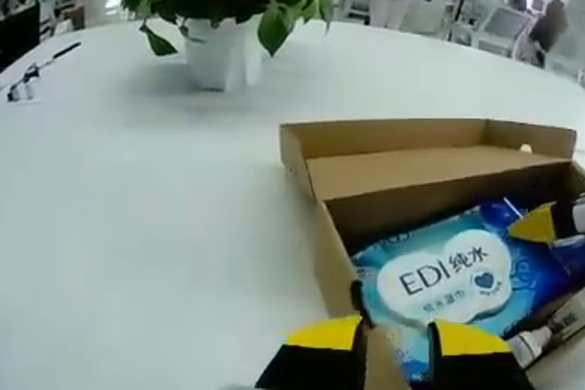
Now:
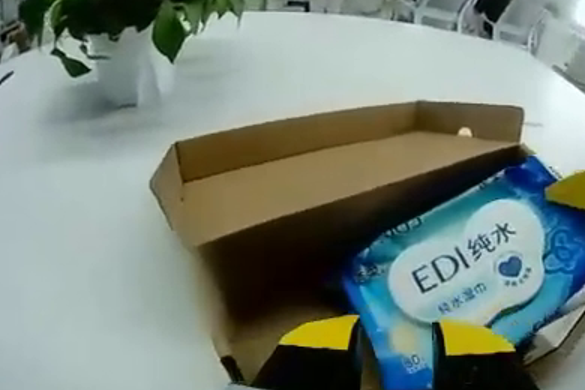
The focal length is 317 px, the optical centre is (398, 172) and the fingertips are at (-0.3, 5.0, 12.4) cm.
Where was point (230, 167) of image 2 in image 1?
[336, 152]
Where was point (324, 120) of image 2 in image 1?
[412, 125]
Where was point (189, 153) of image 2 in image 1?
[308, 134]
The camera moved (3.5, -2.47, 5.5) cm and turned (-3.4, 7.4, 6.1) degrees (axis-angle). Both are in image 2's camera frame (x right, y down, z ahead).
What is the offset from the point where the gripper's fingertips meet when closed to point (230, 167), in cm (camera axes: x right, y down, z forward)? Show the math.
Match in image 1: (336, 152)
Lens distortion: too large to triangulate
Depth ≈ 27.3 cm
Right of the camera ≈ -16.1 cm
Down from the camera ≈ -0.5 cm
Offset = (right, down, depth) − fingertips = (-16.1, -0.5, 27.3) − (-0.3, 5.0, 12.4) = (-15.8, -5.5, 14.9) cm
If I closed now, would that point be between the fingertips? no
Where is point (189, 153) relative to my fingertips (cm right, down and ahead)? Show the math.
Match in image 1: (308, 134)
Lens distortion: too large to triangulate
Depth ≈ 24.4 cm
Right of the camera ≈ -19.1 cm
Down from the camera ≈ -1.7 cm
Offset = (right, down, depth) − fingertips = (-19.1, -1.7, 24.4) − (-0.3, 5.0, 12.4) = (-18.8, -6.7, 12.0) cm
If I closed now, would that point be between the fingertips? no
